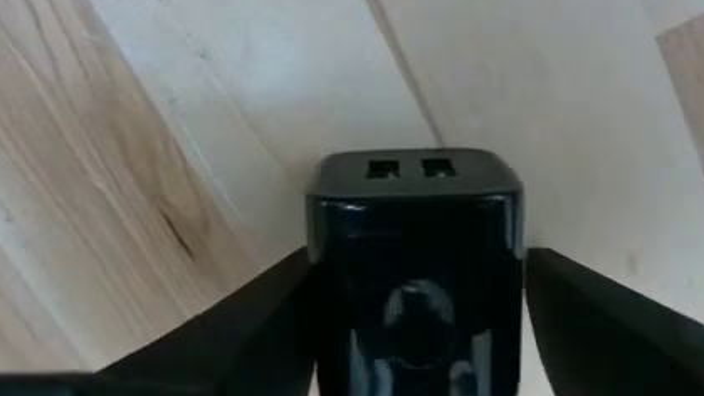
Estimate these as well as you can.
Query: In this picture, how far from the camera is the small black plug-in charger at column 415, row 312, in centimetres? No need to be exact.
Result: Roughly 8 cm.
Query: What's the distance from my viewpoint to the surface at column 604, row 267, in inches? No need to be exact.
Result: The surface at column 604, row 267 sits about 4 in away.
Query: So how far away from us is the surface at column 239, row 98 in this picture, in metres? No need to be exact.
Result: I'd say 0.09 m.
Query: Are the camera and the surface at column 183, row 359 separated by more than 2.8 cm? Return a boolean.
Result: true
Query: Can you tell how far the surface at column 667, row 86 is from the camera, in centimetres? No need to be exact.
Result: About 9 cm.
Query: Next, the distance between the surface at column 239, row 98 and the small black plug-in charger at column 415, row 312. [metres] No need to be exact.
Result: They're about 0.05 m apart.
